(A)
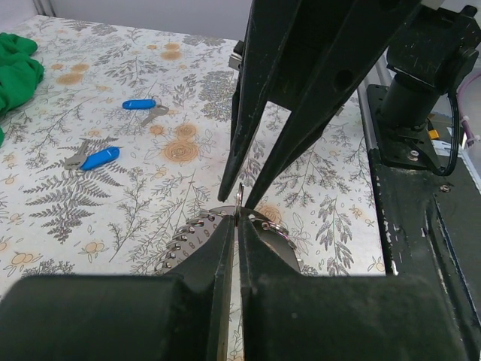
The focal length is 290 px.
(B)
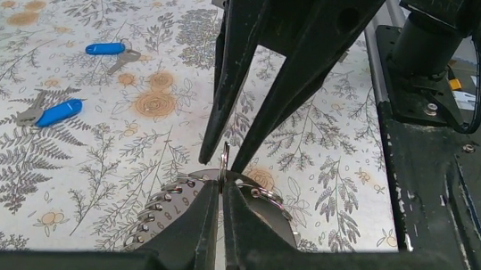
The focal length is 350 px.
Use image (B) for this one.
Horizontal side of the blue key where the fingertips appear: right
